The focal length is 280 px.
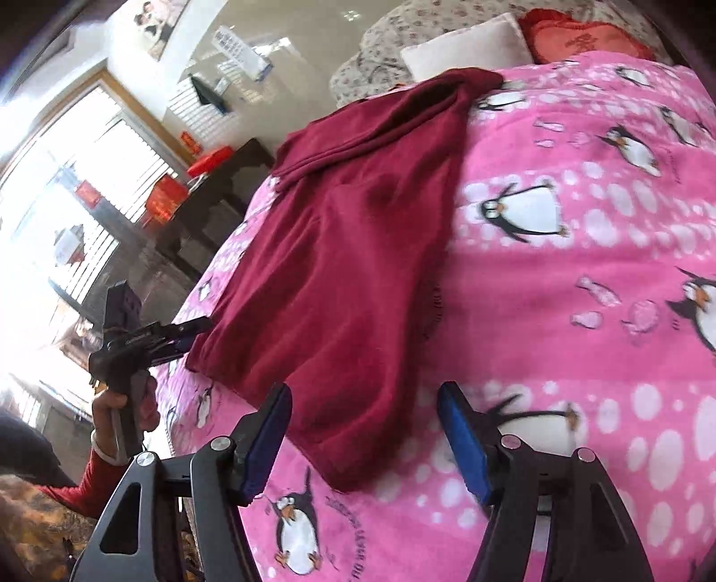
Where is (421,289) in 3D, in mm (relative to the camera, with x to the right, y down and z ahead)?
(33, -15, 144)

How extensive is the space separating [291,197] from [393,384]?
328mm

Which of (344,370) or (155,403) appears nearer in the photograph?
(344,370)

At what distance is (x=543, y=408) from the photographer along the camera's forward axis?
0.084 m

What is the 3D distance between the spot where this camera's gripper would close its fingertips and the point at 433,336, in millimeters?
45

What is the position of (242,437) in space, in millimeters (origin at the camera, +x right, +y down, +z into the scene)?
(-38, 39, 79)

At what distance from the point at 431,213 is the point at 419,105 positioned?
15.7cm

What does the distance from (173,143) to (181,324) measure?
8.615ft

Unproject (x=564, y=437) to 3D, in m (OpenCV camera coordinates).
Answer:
(0.074, 0.043, 0.073)

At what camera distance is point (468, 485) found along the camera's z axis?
72mm

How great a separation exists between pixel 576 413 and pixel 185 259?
99.04 inches

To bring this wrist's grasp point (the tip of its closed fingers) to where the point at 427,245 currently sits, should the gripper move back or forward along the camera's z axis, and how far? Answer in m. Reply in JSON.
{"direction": "forward", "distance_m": 0.026}

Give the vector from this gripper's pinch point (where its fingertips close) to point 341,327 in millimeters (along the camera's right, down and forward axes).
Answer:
(-12, -31, 36)

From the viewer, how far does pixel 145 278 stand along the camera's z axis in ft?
6.044

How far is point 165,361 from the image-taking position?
0.327 metres

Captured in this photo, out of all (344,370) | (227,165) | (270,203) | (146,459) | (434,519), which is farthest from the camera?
(227,165)

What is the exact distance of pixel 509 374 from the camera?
10.1 centimetres

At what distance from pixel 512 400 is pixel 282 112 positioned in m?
1.864

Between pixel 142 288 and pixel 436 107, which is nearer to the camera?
pixel 436 107

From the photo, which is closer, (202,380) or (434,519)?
(434,519)

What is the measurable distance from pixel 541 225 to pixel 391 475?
14.5cm

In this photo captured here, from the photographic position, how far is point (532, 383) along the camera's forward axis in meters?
0.092

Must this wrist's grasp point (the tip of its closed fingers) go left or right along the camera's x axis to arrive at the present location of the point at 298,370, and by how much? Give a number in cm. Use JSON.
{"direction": "left", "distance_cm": 3.7}

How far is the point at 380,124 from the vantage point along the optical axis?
25.7 cm

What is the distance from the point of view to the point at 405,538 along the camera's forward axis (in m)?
0.085

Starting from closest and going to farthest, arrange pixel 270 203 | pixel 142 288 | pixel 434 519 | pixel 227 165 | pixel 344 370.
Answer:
pixel 434 519 < pixel 344 370 < pixel 270 203 < pixel 227 165 < pixel 142 288

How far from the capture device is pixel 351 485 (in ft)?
0.365
